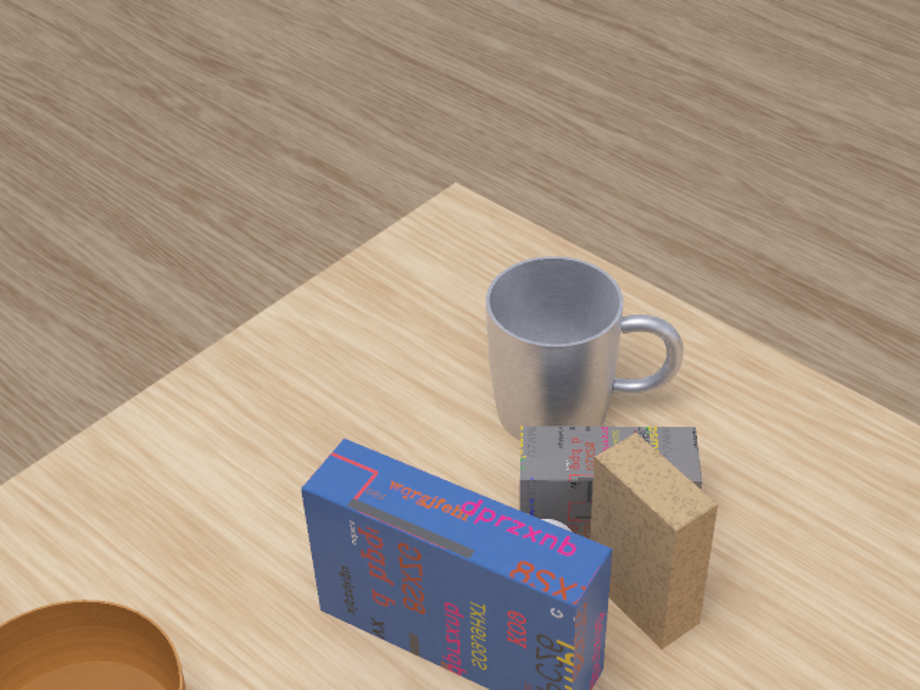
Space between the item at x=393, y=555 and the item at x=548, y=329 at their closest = 11.5 cm
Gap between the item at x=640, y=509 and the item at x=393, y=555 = 3.1 cm
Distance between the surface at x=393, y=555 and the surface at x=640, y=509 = 12.1 cm
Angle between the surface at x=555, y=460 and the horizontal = 0°
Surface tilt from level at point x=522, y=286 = 89°
